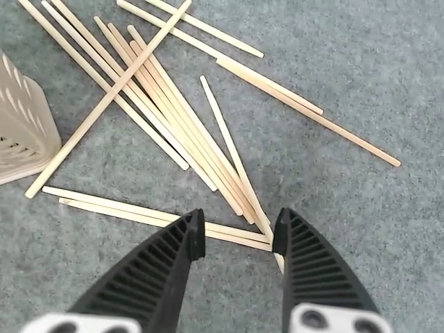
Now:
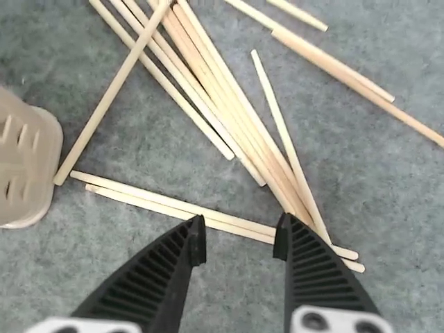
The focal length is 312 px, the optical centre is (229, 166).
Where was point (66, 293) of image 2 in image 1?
[46, 293]
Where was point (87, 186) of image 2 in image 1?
[60, 199]
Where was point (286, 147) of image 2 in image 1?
[233, 156]
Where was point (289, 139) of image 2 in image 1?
[235, 149]
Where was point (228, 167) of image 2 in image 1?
[184, 176]
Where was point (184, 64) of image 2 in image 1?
[142, 90]
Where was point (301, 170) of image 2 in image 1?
[246, 175]
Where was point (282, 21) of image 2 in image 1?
[225, 50]
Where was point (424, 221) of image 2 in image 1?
[355, 213]
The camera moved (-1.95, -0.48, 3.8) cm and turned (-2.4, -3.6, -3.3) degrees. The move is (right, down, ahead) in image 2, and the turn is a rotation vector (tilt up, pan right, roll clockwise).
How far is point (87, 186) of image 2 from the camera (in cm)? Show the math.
Match in image 1: (60, 199)
Lens distortion: small
Without the rotation = (60, 199) rotated by (2.4, 3.6, 3.3) degrees = (84, 176)
Parallax in y = 176 - 186 = -10 px
Pixels from centre = 176 - 166 = 10 px
Depth = (focal length * move down - pixels from centre * move ahead) / parallax = (312 * (-0.48) - 10 * 3.8) / (-10) = (-149.76 - 38) / (-10) = -187.76 / (-10) = 18.8 cm
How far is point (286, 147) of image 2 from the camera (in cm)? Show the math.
Match in image 1: (233, 156)
Lens distortion: small
Without the rotation = (233, 156) rotated by (2.4, 3.6, 3.3) degrees = (254, 144)
Parallax in x = 254 - 286 = -32 px
Pixels from centre = 254 - 229 = 25 px
Depth = (focal length * move right - pixels from centre * move ahead) / parallax = (312 * (-1.95) - 25 * 3.8) / (-32) = (-608.4 - 95) / (-32) = -703.4 / (-32) = 22.0 cm
